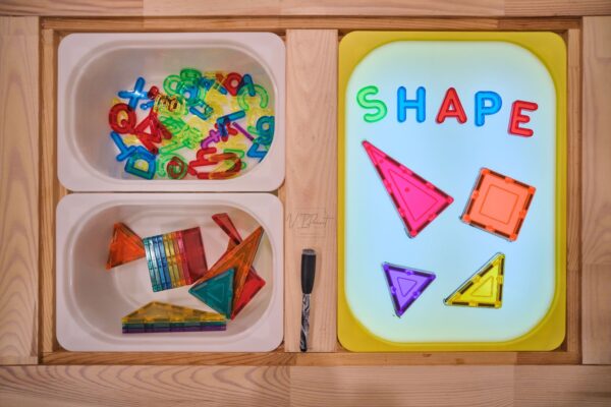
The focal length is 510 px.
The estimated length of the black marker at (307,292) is 13.0 cm.
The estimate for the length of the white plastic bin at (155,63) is 30.7 cm.
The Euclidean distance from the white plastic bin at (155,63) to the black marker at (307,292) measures 39.4 cm.
